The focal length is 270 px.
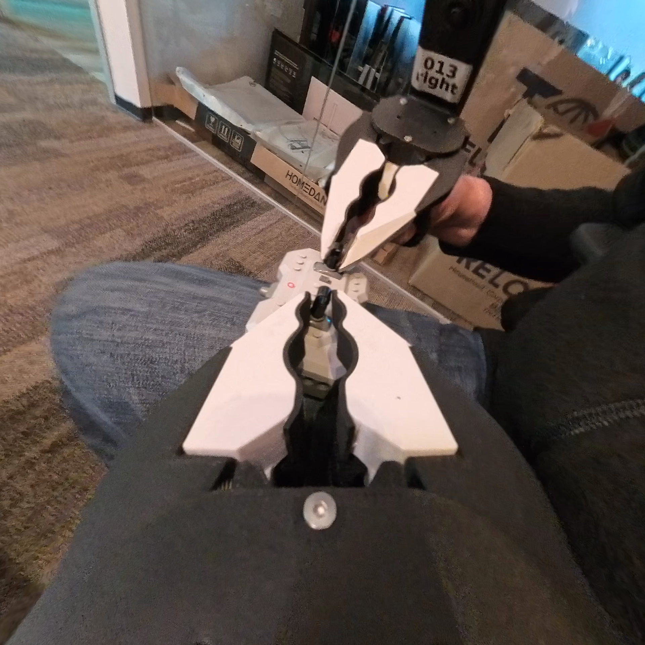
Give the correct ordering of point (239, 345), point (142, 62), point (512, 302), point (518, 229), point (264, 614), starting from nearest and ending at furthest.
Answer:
1. point (264, 614)
2. point (239, 345)
3. point (512, 302)
4. point (518, 229)
5. point (142, 62)

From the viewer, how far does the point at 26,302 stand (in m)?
0.756

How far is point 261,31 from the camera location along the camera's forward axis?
161.8 centimetres

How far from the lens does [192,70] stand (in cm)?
145.7

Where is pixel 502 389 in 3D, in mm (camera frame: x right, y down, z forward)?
(108, 40, 162)

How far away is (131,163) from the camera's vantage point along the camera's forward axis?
1.224 m

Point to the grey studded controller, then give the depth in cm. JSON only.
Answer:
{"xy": [300, 279], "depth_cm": 16.7}

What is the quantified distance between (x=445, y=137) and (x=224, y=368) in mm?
223

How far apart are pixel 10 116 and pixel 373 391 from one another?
1.900 m

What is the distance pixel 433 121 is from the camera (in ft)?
0.667

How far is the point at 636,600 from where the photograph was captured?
8.3 centimetres

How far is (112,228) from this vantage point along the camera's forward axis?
0.992 meters

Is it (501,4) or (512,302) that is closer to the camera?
(501,4)

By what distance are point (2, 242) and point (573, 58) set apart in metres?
2.287

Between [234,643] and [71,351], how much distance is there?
193 millimetres

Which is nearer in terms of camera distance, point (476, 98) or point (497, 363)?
point (497, 363)

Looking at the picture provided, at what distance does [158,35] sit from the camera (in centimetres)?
124.6

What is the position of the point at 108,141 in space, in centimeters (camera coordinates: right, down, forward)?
(-99.0, -83.4, 124.9)
